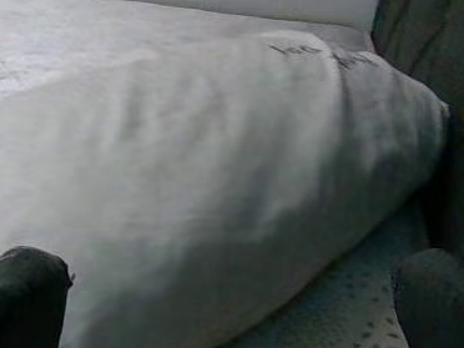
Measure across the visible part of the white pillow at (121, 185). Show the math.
Real size ≈ 23.4 cm
Opposite edges: (50, 84), (229, 338)
Size in the image = √((229 - 50)² + (338 - 84)²) = 311 px
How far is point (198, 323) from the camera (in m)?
0.300
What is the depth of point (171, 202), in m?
0.301
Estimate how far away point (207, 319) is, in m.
0.305
